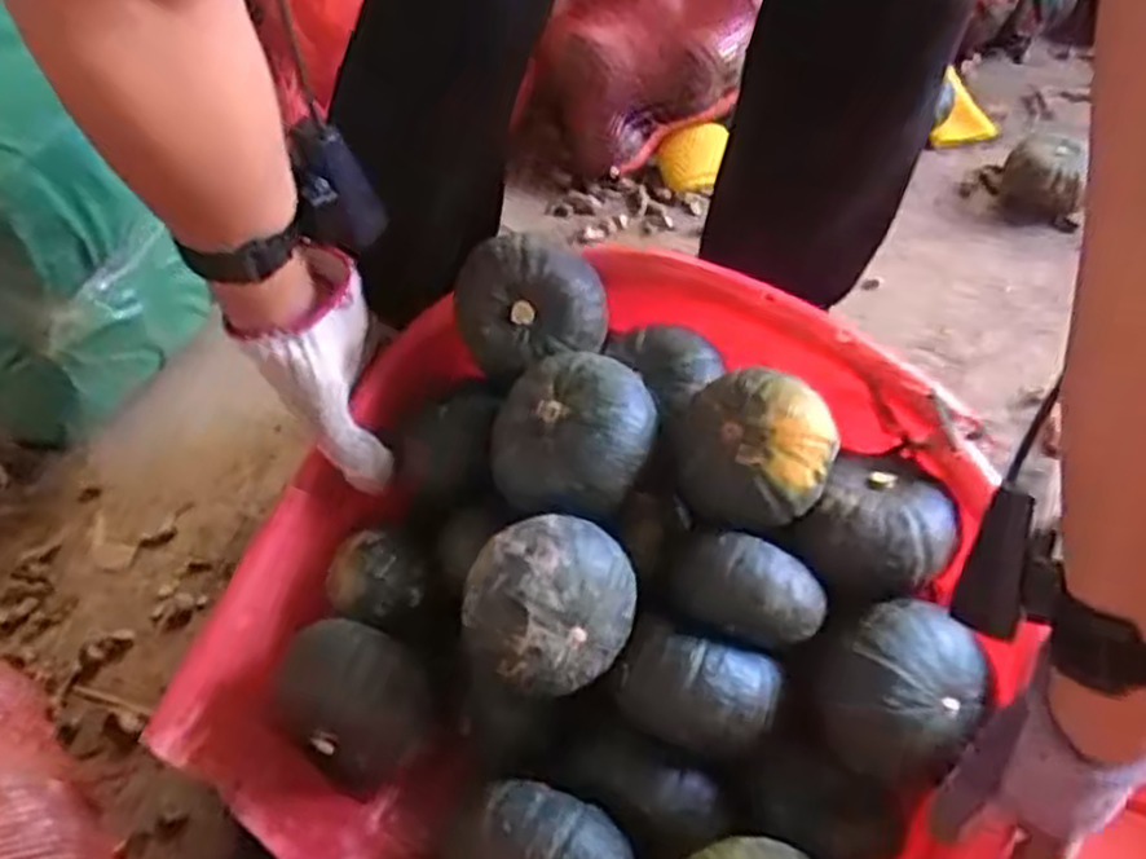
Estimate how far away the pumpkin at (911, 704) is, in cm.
52.8
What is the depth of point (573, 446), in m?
0.538
